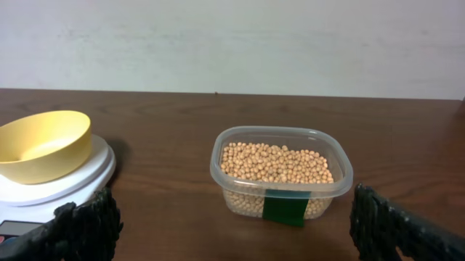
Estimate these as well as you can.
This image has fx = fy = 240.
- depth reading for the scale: 27 cm
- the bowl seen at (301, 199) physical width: 15 cm
